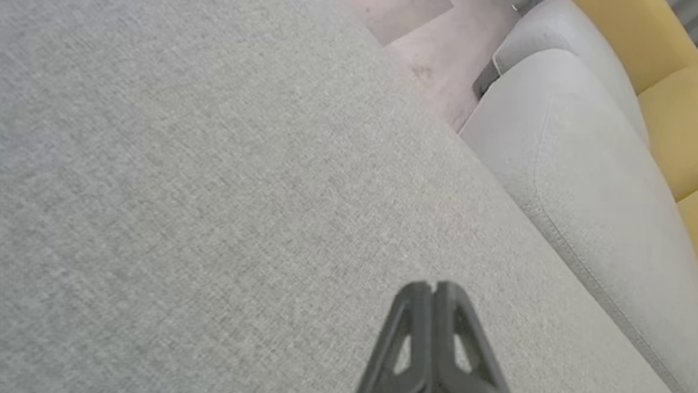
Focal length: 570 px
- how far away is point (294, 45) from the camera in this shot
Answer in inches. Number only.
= 12.1
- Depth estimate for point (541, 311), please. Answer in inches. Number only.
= 12.8
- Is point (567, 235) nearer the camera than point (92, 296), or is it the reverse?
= point (92, 296)
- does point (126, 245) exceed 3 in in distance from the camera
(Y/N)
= Y
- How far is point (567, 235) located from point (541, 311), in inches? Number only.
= 12.6
